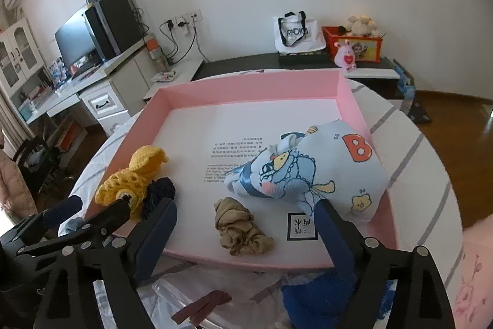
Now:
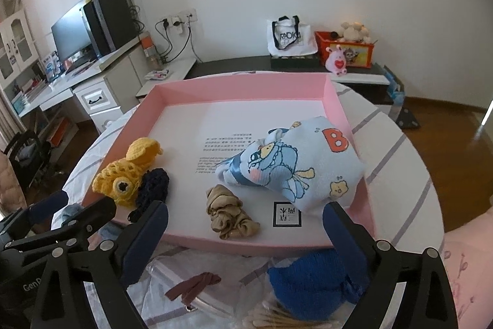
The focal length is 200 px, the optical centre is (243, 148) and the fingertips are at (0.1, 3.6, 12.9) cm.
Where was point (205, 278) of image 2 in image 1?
[215, 297]
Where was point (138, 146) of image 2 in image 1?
[141, 155]
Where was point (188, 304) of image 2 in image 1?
[197, 325]
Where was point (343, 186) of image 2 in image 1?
[366, 200]
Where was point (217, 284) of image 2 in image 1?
[227, 303]
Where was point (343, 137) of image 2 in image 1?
[366, 144]
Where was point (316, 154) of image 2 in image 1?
[336, 165]
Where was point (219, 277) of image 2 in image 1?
[230, 296]
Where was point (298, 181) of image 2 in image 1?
[317, 195]
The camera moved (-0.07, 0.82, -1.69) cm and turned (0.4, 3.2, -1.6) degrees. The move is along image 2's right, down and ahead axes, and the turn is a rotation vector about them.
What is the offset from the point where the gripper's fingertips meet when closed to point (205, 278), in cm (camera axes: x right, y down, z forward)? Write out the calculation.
In image 1: (215, 297)
Lens distortion: too large to triangulate
Estimated depth ~ 12.6 cm
Right of the camera ~ -2.8 cm
Down from the camera ~ 9.7 cm
From the fingertips = (right, down, depth) - fingertips = (-2.8, 9.7, 12.6) - (0.1, 3.6, 12.9) = (-2.9, 6.1, -0.3) cm
Between the fingers? no
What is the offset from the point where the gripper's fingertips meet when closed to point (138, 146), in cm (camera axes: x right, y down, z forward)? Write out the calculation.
In image 1: (141, 155)
Lens distortion: too large to triangulate
Estimated depth ~ 21.6 cm
Right of the camera ~ -12.5 cm
Down from the camera ~ -0.3 cm
From the fingertips = (right, down, depth) - fingertips = (-12.5, -0.3, 21.6) - (0.1, 3.6, 12.9) = (-12.6, -3.9, 8.7) cm
Between the fingers? no
